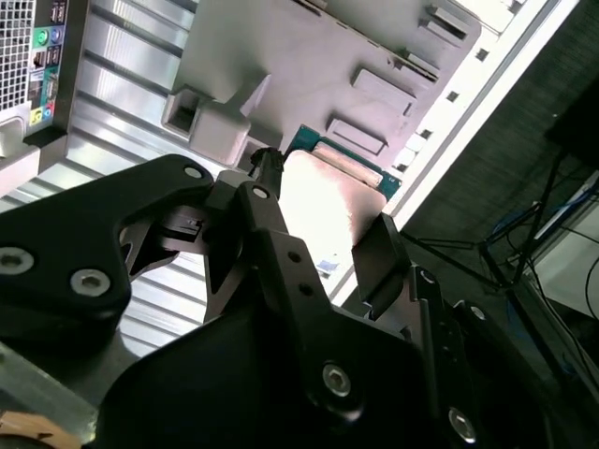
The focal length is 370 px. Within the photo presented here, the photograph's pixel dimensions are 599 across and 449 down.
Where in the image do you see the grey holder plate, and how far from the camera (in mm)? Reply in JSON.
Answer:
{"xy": [308, 66], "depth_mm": 322}

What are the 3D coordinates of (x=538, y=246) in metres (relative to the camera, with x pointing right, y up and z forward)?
(0.806, -0.084, 1.232)

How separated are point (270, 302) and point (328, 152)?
2.99 inches

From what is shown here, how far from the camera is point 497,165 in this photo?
1.225m

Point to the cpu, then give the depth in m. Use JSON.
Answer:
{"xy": [328, 192], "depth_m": 0.147}

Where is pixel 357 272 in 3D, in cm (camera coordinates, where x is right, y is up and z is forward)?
(2.5, -2.1, 15.3)

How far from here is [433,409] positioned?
6.9 centimetres

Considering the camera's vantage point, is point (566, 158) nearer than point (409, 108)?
No

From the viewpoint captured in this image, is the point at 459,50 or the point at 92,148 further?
the point at 92,148

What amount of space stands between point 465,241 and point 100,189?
4.756 ft

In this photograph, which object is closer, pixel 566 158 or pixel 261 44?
pixel 261 44

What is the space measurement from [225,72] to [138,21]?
0.084 metres

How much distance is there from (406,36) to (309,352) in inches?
12.20

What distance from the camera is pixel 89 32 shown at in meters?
0.322

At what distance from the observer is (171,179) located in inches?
3.91

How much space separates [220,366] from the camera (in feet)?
0.213

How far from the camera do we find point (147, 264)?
0.335ft

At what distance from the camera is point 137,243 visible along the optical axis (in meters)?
0.093

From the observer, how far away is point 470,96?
13.10 inches
